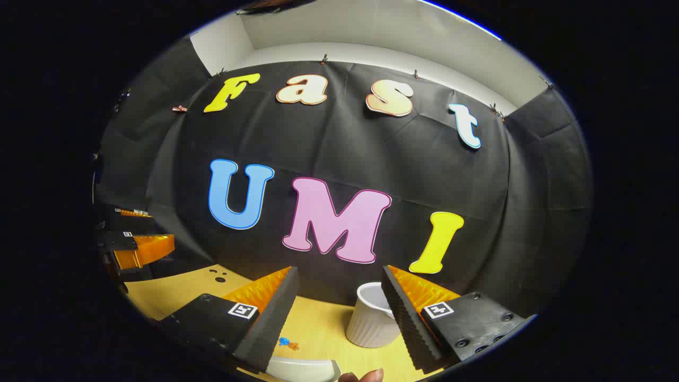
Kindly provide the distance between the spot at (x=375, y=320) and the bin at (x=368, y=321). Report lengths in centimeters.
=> About 2.2cm apart.
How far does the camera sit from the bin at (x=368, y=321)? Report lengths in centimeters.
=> I'd say 32.2cm.
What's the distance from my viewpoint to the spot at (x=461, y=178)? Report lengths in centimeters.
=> 59.3cm, roughly.
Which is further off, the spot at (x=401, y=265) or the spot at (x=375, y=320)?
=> The spot at (x=401, y=265) is farther.
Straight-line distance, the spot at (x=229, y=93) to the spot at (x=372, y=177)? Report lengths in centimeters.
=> Best guess: 94.1cm.
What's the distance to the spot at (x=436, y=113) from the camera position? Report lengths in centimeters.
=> About 61.0cm from the camera.
